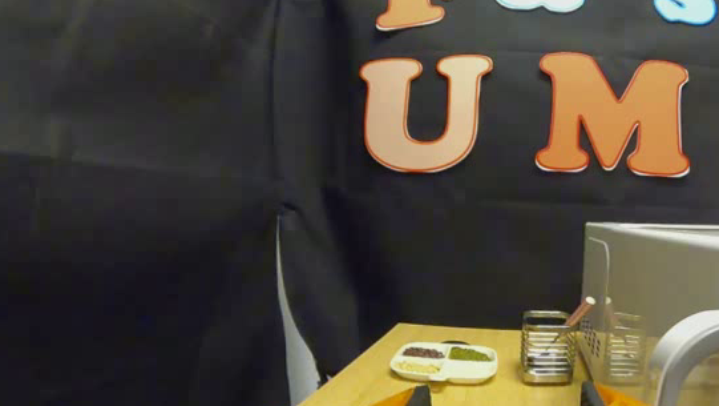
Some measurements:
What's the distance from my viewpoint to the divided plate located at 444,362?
0.602 m
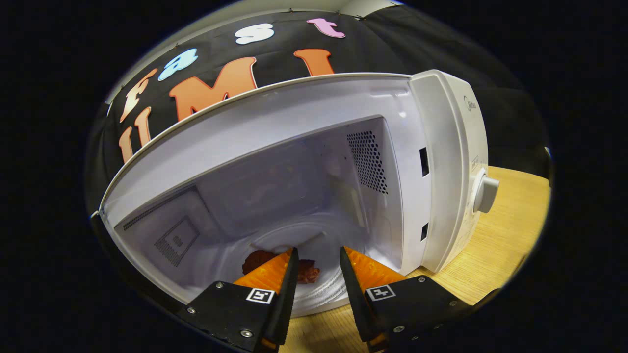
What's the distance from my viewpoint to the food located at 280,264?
0.109 m
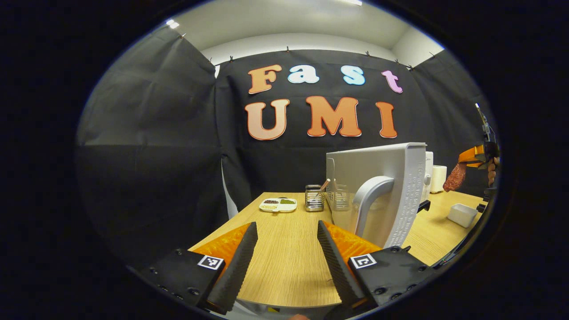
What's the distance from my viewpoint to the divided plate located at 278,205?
0.604 m
